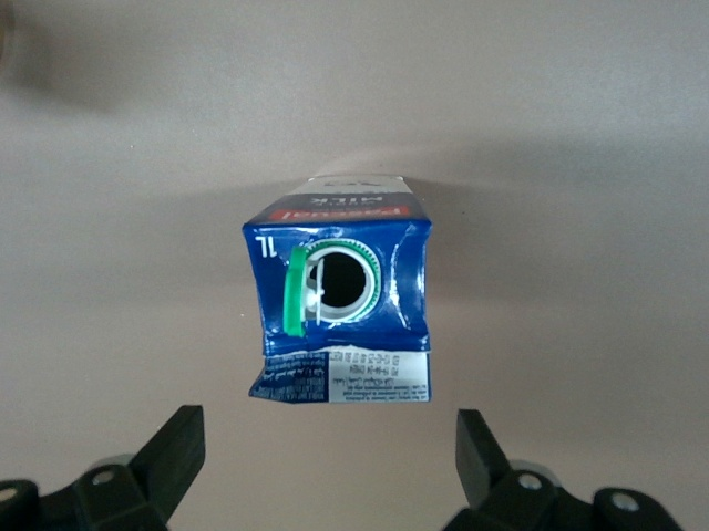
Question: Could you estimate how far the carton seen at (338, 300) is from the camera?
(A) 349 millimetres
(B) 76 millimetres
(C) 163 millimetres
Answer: C

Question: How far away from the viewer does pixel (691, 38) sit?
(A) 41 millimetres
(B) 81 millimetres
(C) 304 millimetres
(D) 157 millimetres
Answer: C

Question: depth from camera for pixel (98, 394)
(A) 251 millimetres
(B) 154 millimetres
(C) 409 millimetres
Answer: C

